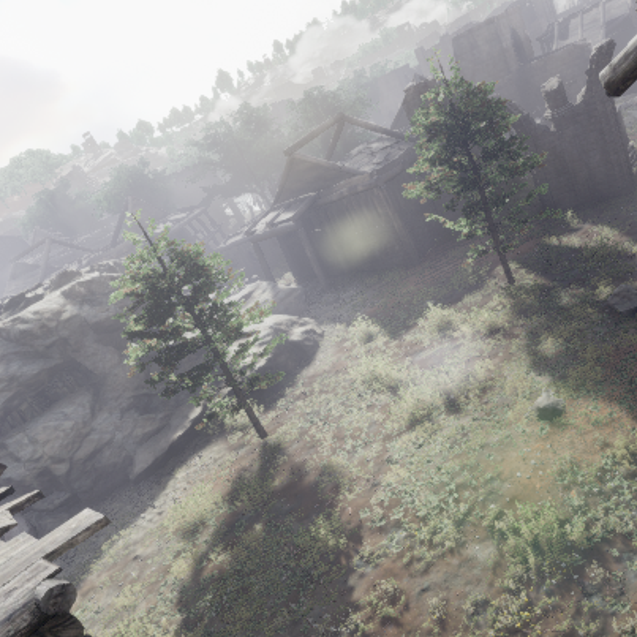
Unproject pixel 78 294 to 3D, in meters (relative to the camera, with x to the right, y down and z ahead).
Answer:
(-9.75, -1.09, 22.84)

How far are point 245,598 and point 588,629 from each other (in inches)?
289

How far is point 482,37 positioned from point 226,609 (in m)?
42.9

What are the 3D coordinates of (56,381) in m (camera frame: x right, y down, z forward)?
(-9.81, 2.33, 21.36)

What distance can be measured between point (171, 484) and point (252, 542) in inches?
215

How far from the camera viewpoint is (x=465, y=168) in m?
17.4

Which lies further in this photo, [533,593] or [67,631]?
[533,593]

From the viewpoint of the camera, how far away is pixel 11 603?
5.70 m

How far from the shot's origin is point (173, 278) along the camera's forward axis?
1563cm

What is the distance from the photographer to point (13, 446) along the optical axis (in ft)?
64.2

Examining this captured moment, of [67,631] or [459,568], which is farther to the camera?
[459,568]

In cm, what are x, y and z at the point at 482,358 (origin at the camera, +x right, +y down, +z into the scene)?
(547, 128, 1610)

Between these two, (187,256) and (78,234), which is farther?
(78,234)

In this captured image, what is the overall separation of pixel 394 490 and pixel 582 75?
38580 mm

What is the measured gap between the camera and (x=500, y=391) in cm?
1421

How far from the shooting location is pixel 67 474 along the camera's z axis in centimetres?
1900

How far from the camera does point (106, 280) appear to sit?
923 inches

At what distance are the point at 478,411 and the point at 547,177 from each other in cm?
1587

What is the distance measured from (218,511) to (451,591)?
791 cm

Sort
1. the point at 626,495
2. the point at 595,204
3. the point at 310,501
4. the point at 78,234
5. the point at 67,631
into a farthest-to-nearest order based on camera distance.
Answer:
the point at 78,234 > the point at 595,204 > the point at 310,501 > the point at 626,495 > the point at 67,631

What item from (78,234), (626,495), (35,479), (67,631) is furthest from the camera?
(78,234)

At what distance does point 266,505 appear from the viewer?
48.4ft

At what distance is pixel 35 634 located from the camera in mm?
5853
